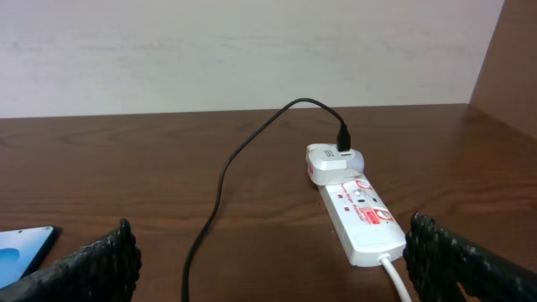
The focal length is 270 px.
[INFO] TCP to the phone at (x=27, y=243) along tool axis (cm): 14.6
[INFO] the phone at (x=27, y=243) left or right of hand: left
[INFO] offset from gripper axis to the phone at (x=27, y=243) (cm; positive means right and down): -25.5, 13.9
